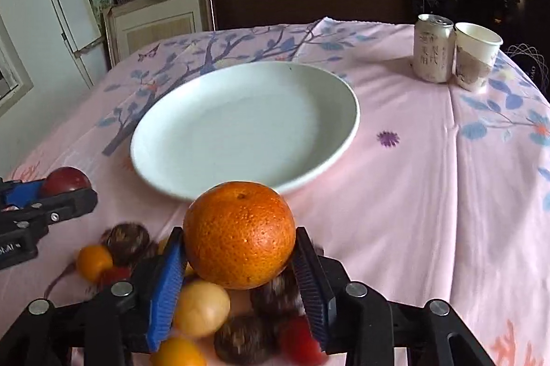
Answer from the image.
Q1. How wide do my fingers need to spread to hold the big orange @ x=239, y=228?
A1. 4.2 centimeters

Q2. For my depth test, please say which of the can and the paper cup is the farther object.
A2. the can

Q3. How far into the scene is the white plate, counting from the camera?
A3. 33.3 centimeters

